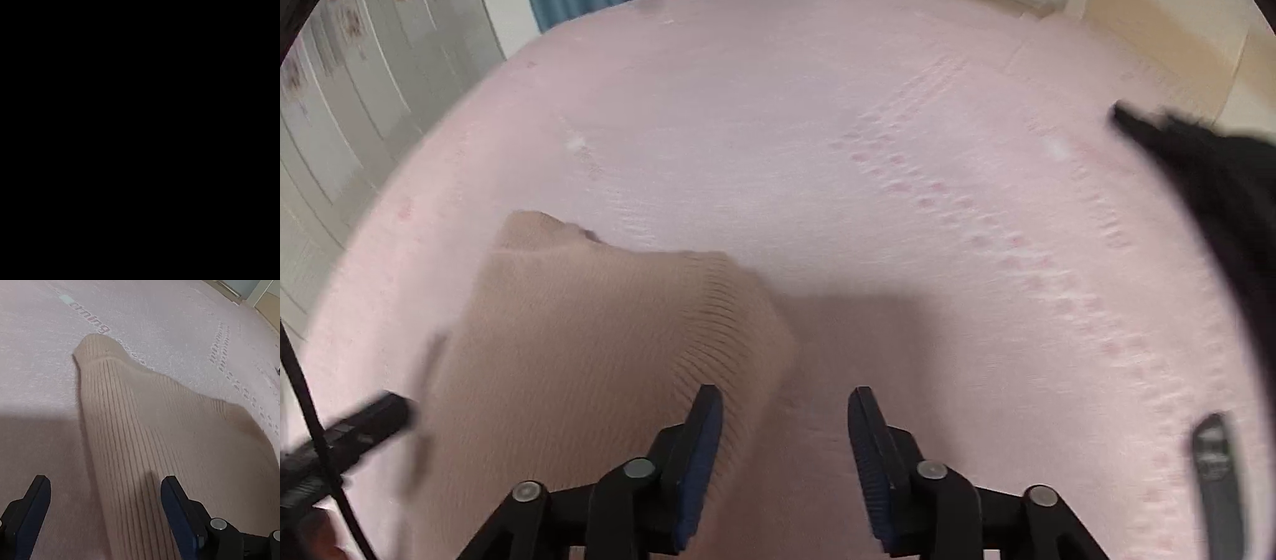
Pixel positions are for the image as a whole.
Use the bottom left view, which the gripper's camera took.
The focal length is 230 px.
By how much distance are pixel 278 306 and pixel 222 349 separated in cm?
136.3

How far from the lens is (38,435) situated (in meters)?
0.175

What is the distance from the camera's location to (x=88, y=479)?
0.177 m

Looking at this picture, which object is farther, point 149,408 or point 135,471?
point 149,408

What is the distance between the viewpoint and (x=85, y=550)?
141mm

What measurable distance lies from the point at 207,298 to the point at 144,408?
34.37 inches

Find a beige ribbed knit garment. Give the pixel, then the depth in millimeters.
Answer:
(146, 439), 178 millimeters

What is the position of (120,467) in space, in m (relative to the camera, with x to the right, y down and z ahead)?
(-0.014, 0.035, 0.161)

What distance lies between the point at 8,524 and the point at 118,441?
4.46 inches

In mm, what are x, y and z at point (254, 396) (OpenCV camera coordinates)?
(256, -51, 455)

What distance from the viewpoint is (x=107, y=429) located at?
0.181 m

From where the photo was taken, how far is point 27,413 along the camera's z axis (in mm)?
182

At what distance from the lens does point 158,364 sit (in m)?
0.322

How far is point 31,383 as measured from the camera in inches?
7.96

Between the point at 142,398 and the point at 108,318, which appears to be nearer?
the point at 142,398

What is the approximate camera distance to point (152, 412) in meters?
0.209

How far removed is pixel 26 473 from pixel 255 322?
55.01 inches

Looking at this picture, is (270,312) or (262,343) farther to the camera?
(270,312)
